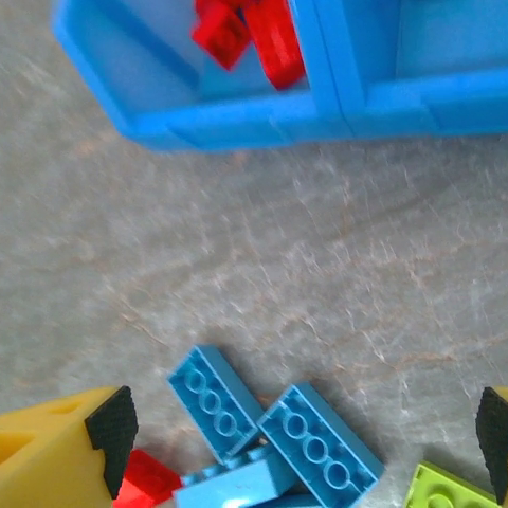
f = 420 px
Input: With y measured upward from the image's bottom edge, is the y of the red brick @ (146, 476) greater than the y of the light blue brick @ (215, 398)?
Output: No.
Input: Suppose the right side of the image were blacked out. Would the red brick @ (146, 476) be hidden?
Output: No.
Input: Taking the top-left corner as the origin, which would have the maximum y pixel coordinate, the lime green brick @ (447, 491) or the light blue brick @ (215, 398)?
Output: The lime green brick.
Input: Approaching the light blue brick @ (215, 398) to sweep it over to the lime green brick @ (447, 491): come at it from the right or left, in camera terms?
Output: Left.
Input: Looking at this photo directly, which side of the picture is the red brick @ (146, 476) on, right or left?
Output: Left.
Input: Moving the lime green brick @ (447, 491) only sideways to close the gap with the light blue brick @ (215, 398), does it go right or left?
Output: Left.
